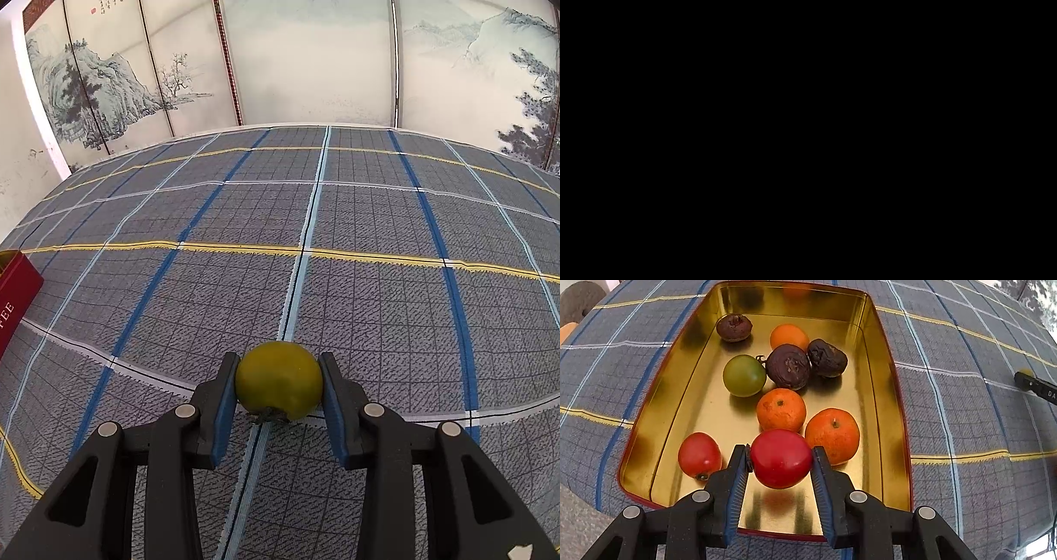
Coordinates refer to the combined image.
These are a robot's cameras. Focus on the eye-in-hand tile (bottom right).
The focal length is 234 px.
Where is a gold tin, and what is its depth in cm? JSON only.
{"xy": [876, 346], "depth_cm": 20.1}
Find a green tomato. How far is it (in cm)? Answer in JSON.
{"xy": [743, 376], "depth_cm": 18.1}
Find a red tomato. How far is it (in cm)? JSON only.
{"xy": [781, 458], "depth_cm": 10.4}
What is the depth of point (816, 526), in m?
0.141
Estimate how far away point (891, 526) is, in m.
0.062
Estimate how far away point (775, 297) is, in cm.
25.3
